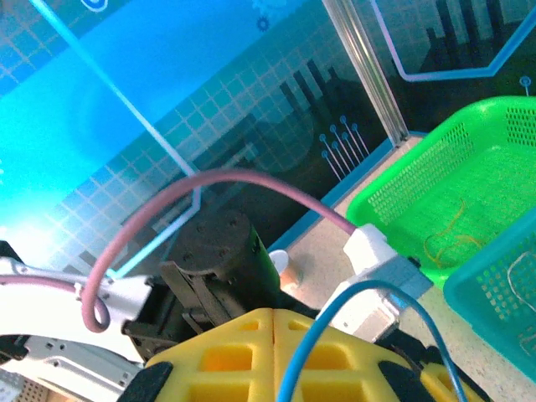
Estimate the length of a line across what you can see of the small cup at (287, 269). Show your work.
True size ≈ 8.5 cm
Endpoints: (280, 249), (294, 288)
Apparent size = √((294 - 280)² + (288 - 249)²) = 41 px
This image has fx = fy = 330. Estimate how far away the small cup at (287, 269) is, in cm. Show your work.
Depth = focal length × true size / apparent size = 330 × 8.5 / 41 = 68.4 cm
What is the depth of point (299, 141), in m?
0.81
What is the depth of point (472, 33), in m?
0.56
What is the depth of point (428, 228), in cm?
59.0
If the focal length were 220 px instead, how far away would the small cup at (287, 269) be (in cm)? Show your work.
Depth = focal length × true size / apparent size = 220 × 8.5 / 41 = 45.6 cm
